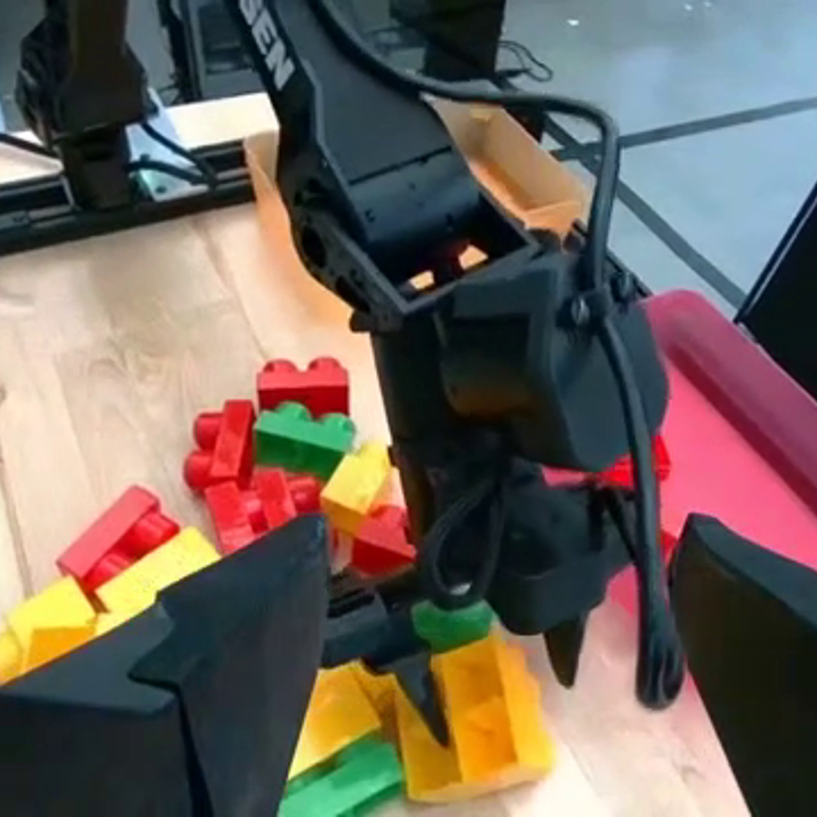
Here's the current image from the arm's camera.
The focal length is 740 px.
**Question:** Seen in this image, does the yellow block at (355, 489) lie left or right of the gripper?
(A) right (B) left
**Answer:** (B)

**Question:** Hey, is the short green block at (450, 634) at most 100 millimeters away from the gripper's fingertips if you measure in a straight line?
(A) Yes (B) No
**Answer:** (B)

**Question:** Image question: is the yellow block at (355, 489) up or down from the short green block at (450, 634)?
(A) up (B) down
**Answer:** (A)

